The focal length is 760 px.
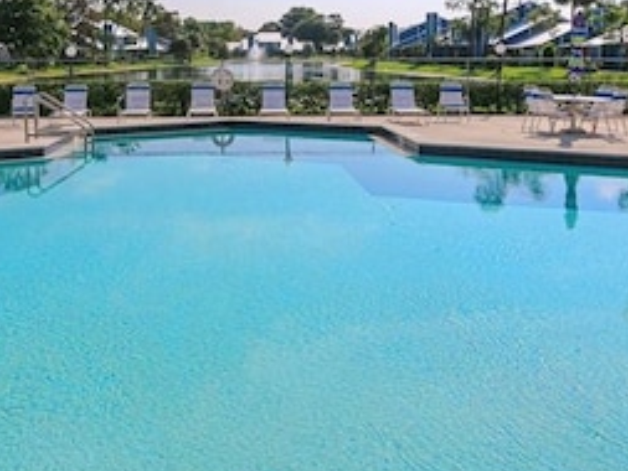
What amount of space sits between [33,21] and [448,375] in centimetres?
4059

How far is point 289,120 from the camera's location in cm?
1590

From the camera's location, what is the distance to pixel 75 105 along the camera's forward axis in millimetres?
15499

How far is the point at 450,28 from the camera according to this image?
62485 millimetres

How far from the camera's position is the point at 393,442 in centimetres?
413

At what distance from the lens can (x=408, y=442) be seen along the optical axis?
4131 mm

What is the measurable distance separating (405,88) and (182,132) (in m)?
5.22

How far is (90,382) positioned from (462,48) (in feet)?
190

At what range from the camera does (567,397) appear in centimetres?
468

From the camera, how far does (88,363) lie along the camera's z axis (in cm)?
492

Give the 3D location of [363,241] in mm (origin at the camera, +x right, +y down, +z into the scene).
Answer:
(477, 25, 7939)

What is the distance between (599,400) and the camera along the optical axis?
4.67m

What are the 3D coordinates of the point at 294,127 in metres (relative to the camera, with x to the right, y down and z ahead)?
(-0.45, -2.26, 15.44)

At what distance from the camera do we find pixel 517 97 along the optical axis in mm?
18273

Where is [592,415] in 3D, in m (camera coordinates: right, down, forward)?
(1.48, 0.94, 4.48)
